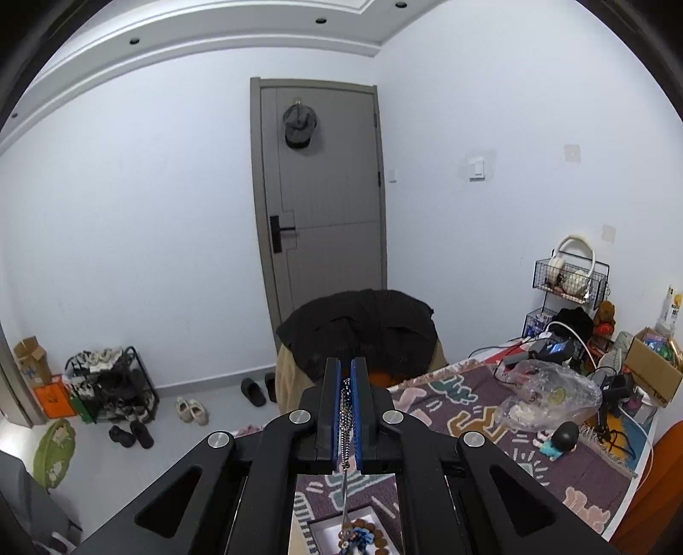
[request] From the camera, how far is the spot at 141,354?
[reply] approx. 1.38 m
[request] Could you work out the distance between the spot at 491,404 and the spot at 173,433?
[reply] approx. 1.72 m
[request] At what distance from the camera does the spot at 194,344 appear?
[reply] approx. 1.54 m
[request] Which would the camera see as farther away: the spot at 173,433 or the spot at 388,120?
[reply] the spot at 388,120
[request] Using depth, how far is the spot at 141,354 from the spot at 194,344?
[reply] approx. 0.42 m
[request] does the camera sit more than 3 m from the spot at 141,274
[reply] no
